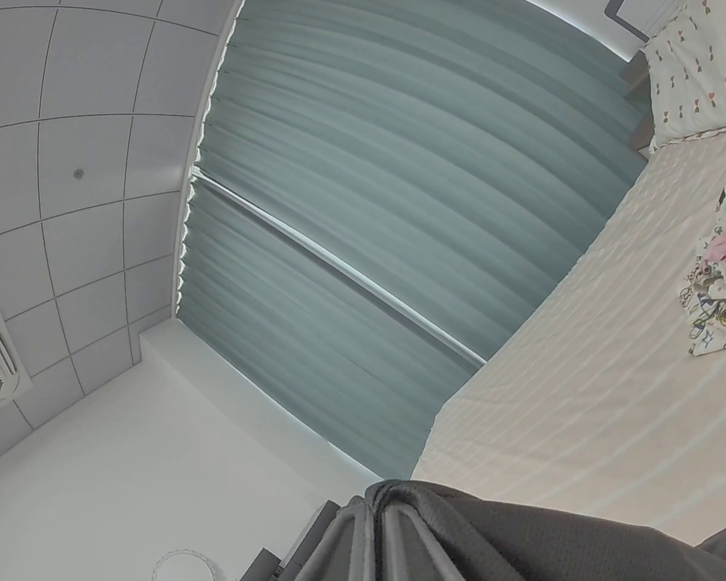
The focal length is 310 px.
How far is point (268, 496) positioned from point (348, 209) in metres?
2.375

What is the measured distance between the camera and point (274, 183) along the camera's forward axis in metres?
2.011

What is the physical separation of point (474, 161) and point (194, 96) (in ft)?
6.452

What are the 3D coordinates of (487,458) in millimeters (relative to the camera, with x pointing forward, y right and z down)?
(741, 357, 465)

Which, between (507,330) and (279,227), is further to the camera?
(279,227)

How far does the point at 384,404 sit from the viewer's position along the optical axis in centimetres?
219.9

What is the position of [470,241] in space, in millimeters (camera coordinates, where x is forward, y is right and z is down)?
(1609, 575, -275)

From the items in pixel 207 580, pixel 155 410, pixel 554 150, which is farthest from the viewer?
pixel 155 410

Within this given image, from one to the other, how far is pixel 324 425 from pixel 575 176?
2.582 metres

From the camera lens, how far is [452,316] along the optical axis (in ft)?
5.819

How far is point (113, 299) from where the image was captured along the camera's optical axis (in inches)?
85.70

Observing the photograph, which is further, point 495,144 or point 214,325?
point 214,325

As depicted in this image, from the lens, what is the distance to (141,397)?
244.5 cm

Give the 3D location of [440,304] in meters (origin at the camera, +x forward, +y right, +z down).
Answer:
(1.783, 0.459, 0.079)

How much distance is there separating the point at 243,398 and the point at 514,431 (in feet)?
8.206

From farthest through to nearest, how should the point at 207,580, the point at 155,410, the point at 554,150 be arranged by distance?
the point at 155,410 > the point at 207,580 > the point at 554,150

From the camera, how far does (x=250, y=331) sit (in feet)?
8.424

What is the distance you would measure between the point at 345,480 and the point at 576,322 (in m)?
2.323

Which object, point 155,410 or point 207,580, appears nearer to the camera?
point 207,580

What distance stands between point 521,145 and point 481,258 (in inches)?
24.10

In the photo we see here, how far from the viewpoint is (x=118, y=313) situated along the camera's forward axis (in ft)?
7.526

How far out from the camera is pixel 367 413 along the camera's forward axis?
2.310 metres

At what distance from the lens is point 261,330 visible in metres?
2.511
